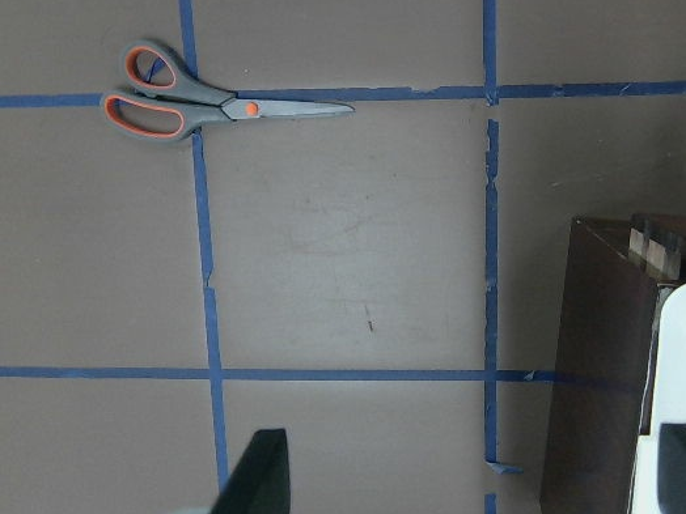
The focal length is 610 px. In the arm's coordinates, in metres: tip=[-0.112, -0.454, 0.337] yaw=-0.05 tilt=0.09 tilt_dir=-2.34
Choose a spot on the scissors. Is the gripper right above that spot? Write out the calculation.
Scissors: at (173, 105)
Where the gripper would land: (461, 224)
Gap right in the picture ≈ -0.231 m
Gap up in the picture ≈ 0.098 m
Picture right, in the arm's axes = (cos(yaw), sin(yaw)) = (cos(-0.05), sin(-0.05)) = (0.999, -0.050)
Picture up, in the arm's axes = (-sin(yaw), cos(yaw)) = (0.050, 0.999)
Move = gap right × picture right + gap up × picture up = -0.231 × (0.999, -0.050) + 0.098 × (0.050, 0.999) = (-0.226, 0.109) m
Target = tip + move = (-0.112, -0.454) + (-0.226, 0.109) = (-0.338, -0.345) m
Distance to move = √((-0.226)² + 0.109²) = 0.251 m
Lined up (within 0.02 m)? 0.251 ≥ 0.02, so no
